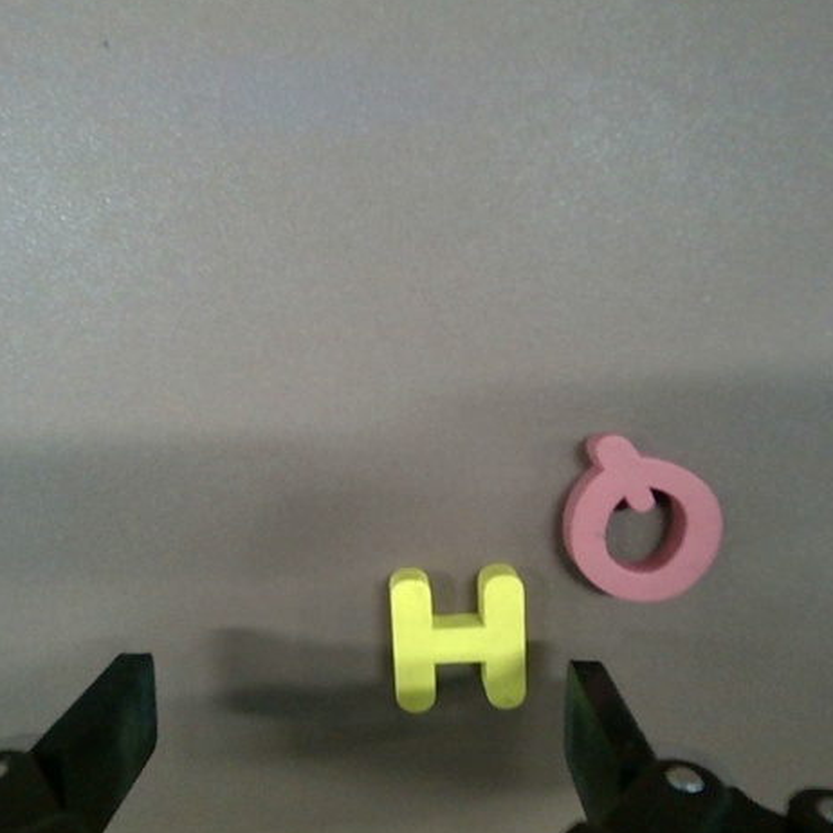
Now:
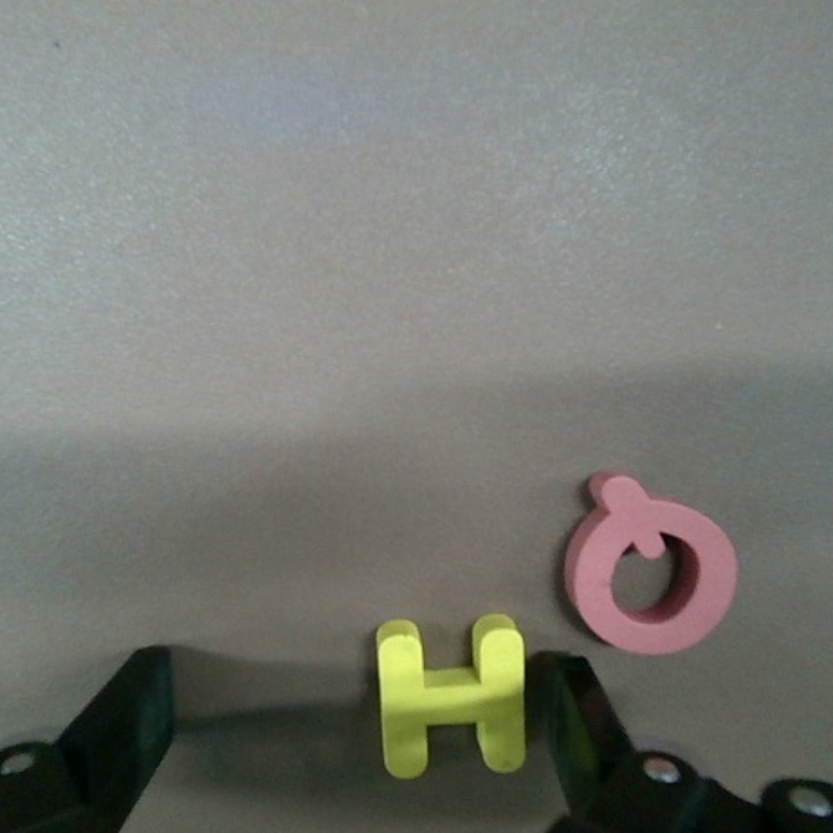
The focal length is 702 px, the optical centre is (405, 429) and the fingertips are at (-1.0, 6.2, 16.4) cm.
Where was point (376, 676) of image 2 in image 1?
[389, 618]
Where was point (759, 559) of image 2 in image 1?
[745, 515]
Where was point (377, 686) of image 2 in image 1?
[389, 627]
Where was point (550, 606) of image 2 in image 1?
[550, 557]
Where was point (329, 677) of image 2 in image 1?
[343, 619]
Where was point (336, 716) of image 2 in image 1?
[349, 655]
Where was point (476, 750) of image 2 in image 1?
[481, 687]
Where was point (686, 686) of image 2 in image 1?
[676, 634]
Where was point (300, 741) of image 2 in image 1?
[318, 677]
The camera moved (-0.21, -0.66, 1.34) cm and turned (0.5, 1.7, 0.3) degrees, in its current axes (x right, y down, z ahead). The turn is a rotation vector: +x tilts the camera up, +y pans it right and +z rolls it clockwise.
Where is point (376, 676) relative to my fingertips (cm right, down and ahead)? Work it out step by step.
Match in image 1: (389, 618)
Lens distortion: small
Without the rotation = (389, 618) rotated by (-0.5, -1.7, -0.3) degrees = (369, 625)
Disparity in y = 625 - 676 = -51 px
Pixels from centre = 625 - 429 = 196 px
Depth = (focal length · move down - pixels from centre · move ahead) / disparity = (702 · (-0.66) - 196 · 1.34) / (-51) = (-463.32 - 262.64) / (-51) = -725.96 / (-51) = 14.2 cm
Right of the camera = (x - centre x) · depth / focal length = (376 - 405) · 14.2 / 702 = -0.6 cm
Down from the camera = (y - centre y) · depth / focal length = (676 - 429) · 14.2 / 702 = 5.0 cm
Offset = (right, down, depth) - fingertips = (-0.6, 5.0, 14.2) - (-1.0, 6.2, 16.4) = (0.4, -1.2, -2.2) cm
Between the fingers? maybe
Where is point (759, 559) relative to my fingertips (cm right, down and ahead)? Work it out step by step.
Match in image 1: (745, 515)
Lens distortion: small
Without the rotation = (745, 515) rotated by (-0.5, -1.7, -0.3) degrees = (720, 518)
Disparity in y = 518 - 559 = -41 px
Pixels from centre = 518 - 429 = 89 px
Depth = (focal length · move down - pixels from centre · move ahead) / disparity = (702 · (-0.66) - 89 · 1.34) / (-41) = (-463.32 - 119.26) / (-41) = -582.58 / (-41) = 14.2 cm
Right of the camera = (x - centre x) · depth / focal length = (759 - 405) · 14.2 / 702 = 7.2 cm
Down from the camera = (y - centre y) · depth / focal length = (559 - 429) · 14.2 / 702 = 2.6 cm
Offset = (right, down, depth) - fingertips = (7.2, 2.6, 14.2) - (-1.0, 6.2, 16.4) = (8.2, -3.6, -2.2) cm
Between the fingers? no
